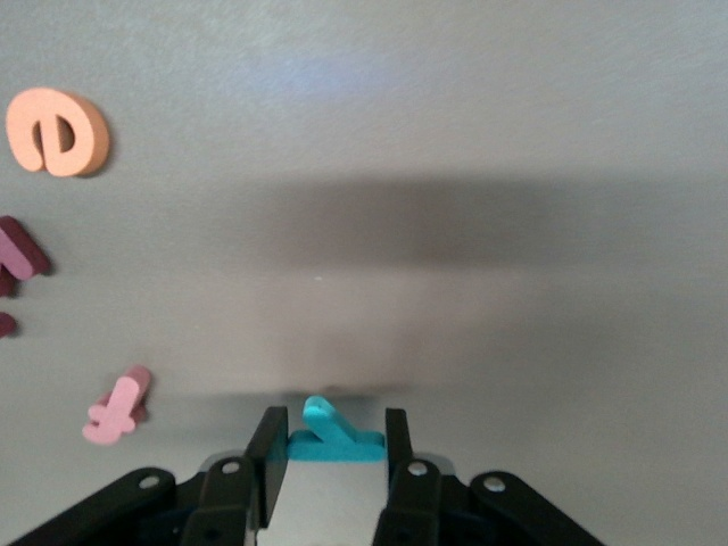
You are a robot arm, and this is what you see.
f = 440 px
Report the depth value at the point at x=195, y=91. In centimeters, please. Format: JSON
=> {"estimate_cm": 13.6}
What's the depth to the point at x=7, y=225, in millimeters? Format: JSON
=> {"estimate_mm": 145}
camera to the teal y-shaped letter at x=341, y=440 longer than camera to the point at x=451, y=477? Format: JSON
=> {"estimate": true}
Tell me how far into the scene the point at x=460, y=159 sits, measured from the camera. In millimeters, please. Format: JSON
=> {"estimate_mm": 142}
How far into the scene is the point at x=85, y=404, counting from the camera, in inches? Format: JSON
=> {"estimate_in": 6.7}
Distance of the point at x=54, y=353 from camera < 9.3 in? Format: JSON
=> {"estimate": true}
